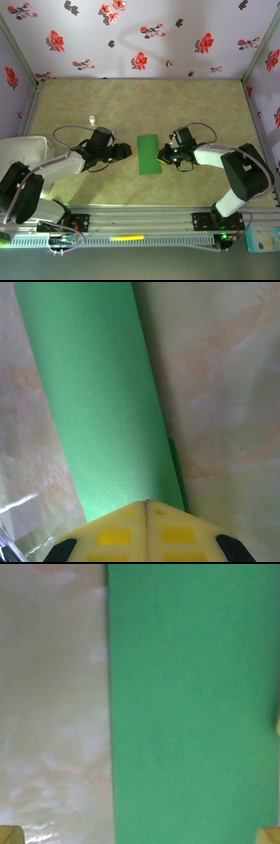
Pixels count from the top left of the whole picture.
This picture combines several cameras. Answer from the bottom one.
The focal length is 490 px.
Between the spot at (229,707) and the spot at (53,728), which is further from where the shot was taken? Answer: The spot at (229,707)
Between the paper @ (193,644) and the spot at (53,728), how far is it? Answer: 71 millimeters
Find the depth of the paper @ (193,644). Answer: 199 millimeters
